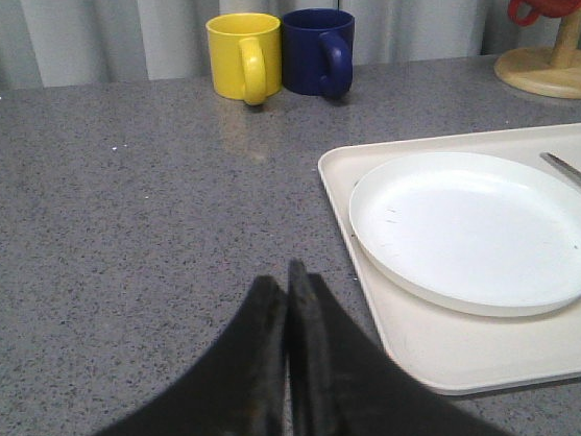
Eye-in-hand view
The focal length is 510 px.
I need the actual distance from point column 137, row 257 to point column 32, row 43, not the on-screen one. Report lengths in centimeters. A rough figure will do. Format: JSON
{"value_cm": 40}
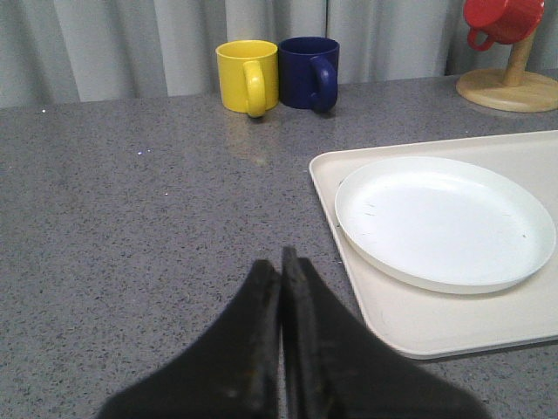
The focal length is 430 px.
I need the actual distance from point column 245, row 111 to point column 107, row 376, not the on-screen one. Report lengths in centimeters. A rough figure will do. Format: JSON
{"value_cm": 41}
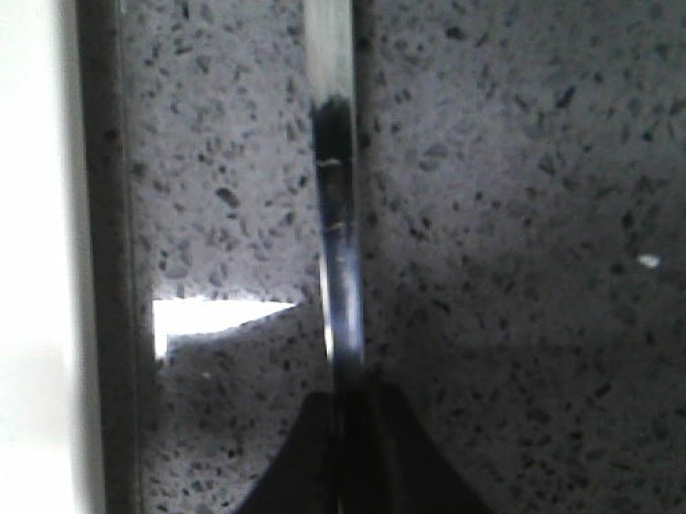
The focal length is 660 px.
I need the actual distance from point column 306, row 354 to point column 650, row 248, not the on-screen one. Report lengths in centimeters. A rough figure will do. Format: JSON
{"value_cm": 6}
